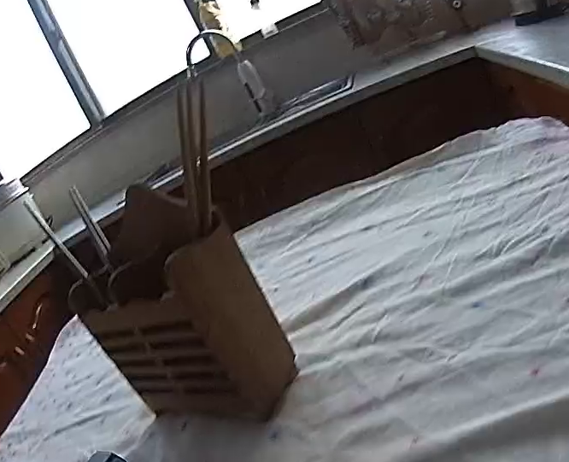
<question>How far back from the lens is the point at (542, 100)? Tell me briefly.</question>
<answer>The depth is 86.2 cm.</answer>
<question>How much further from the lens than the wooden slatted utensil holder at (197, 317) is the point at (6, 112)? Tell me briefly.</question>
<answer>The point at (6, 112) sits 194.4 cm further back.</answer>
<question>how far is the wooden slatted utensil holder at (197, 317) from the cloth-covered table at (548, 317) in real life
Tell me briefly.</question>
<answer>Best guess: 23.4 cm.</answer>
